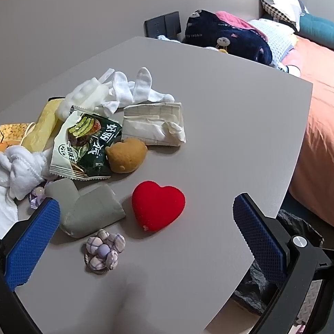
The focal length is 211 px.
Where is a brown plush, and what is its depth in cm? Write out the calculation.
Location: (127, 155)
Opposite edges: (108, 163), (147, 148)
Span in pixels = √((147 − 108)² + (163 − 148)²) = 42 px
Real span ≈ 4.4 cm
Depth = focal length × real span / span in pixels = 211 × 4.4 / 42 = 22.1 cm
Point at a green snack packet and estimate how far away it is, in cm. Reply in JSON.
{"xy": [86, 148], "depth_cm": 22.8}
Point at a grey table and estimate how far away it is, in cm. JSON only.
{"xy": [232, 121], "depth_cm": 27.0}
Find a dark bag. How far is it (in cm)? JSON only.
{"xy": [293, 227], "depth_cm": 59.3}
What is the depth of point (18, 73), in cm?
38.4
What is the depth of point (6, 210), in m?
0.188
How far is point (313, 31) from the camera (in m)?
1.167
